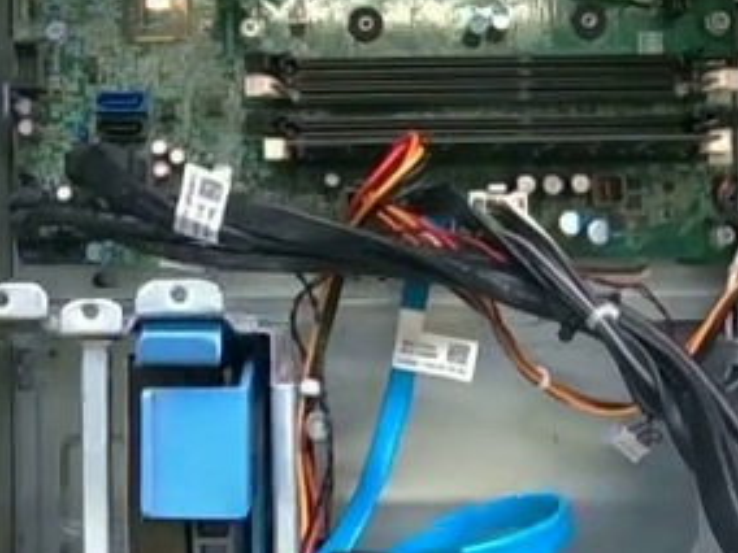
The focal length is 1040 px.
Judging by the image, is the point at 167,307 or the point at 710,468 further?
the point at 710,468

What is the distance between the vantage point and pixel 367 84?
340 mm

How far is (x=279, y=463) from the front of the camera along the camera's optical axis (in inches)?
8.50

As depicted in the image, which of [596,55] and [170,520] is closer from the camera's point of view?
[170,520]

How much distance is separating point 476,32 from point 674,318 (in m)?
0.117

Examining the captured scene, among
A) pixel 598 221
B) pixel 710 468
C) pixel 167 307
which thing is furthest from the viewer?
pixel 598 221

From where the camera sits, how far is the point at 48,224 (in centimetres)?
30.5

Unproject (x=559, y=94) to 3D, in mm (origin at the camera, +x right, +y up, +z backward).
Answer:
(62, 60, -344)

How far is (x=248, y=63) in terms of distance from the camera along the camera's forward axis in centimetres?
33.1

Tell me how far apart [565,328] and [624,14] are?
12.1cm

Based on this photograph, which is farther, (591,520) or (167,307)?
(591,520)

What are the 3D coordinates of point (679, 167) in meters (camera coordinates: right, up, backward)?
(0.104, 0.036, -0.353)

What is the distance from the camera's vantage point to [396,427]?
30.5 centimetres

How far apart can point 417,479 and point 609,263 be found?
0.099 m

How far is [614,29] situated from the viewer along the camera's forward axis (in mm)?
353

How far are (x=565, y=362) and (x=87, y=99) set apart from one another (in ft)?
0.611

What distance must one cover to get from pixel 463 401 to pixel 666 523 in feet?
0.271

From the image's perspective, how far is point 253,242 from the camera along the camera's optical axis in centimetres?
27.6

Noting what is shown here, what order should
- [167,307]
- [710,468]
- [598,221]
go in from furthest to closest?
[598,221], [710,468], [167,307]

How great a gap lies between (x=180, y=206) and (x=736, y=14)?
207 millimetres

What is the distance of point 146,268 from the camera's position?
0.355 m

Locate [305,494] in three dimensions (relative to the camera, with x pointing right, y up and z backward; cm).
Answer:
(-1.8, -6.1, -28.5)

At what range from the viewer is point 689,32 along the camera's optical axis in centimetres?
35.4
